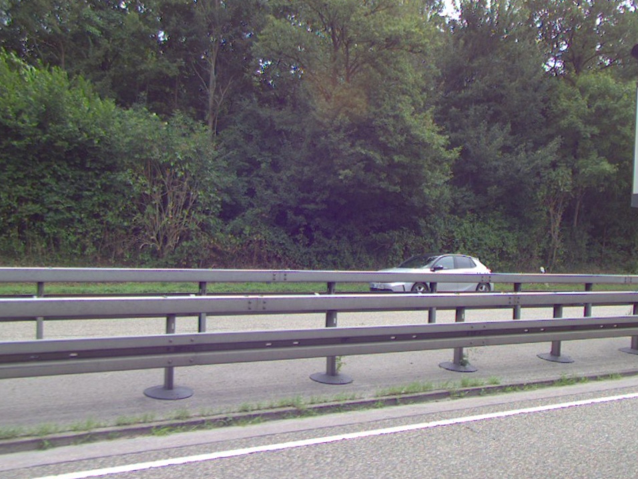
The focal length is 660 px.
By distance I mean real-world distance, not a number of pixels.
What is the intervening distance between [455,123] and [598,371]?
1092 inches

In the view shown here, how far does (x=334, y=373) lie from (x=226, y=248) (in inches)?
732

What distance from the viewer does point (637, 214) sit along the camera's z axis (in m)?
41.0

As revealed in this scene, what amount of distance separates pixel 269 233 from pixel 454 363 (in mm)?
18483

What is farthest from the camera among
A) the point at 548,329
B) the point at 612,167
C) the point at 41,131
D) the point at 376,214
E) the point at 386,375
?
the point at 612,167

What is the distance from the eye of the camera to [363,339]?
7.53 metres

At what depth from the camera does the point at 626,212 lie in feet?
132

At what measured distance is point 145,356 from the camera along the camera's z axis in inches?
242

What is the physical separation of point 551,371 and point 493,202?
32.3 metres

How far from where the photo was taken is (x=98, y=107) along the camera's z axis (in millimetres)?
22499

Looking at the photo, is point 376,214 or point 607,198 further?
point 607,198

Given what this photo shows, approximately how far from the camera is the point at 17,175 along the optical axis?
21.9m

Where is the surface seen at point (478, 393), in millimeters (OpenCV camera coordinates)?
(1812, 1686, 7494)

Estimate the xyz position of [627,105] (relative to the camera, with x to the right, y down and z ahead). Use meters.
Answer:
(6.02, -2.50, 13.11)

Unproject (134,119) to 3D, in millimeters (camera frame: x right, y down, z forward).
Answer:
(-6581, -4087, 23330)

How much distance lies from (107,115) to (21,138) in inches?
122

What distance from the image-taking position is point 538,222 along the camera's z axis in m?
35.4

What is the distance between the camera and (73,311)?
19.6 feet

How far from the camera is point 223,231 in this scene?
84.9 feet

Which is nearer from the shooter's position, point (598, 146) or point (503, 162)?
point (503, 162)

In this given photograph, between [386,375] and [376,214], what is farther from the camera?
[376,214]

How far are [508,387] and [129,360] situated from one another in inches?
175

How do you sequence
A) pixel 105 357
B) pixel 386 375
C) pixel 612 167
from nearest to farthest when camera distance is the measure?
1. pixel 105 357
2. pixel 386 375
3. pixel 612 167
